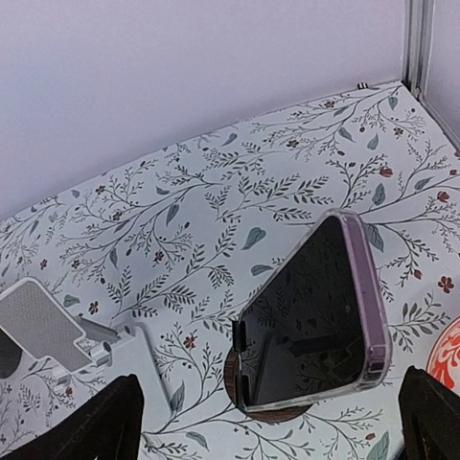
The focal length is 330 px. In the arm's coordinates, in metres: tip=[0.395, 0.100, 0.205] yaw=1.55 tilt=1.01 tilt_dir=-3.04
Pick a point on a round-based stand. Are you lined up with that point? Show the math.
Round-based stand: pixel (276, 417)
Going straight down, the gripper lands at: (292, 399)
Error right in the image ≈ -0.035 m
Error up in the image ≈ -0.012 m
Image right, in the arm's axes = (cos(yaw), sin(yaw)) = (cos(1.55), sin(1.55)) = (0.021, 1.000)
Image up, in the arm's axes = (-sin(yaw), cos(yaw)) = (-1.000, 0.021)
Move = error right * image right + error up * image up = -0.035 * (0.021, 1.000) + (-0.012) * (-1.000, 0.021) = (0.011, -0.035) m
New position = tip + move = (0.395, 0.100) + (0.011, -0.035) = (0.406, 0.065) m
Distance to move = sqrt(0.011^2 + (-0.035)^2) = 0.037 m
Lined up (within 0.02 m)? 0.037 >= 0.02, so no
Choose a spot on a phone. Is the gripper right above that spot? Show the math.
Phone: pixel (312, 337)
Going straight down, the gripper lands at: (292, 399)
Error right in the image ≈ 0.011 m
Error up in the image ≈ 0.025 m
Image right, in the arm's axes = (cos(yaw), sin(yaw)) = (cos(1.55), sin(1.55)) = (0.021, 1.000)
Image up, in the arm's axes = (-sin(yaw), cos(yaw)) = (-1.000, 0.021)
Move = error right * image right + error up * image up = 0.011 * (0.021, 1.000) + 0.025 * (-1.000, 0.021) = (-0.025, 0.012) m
New position = tip + move = (0.395, 0.100) + (-0.025, 0.012) = (0.370, 0.112) m
Distance to move = sqrt((-0.025)^2 + 0.012^2) = 0.028 m
Lined up (within 0.02 m)? 0.028 >= 0.02, so no
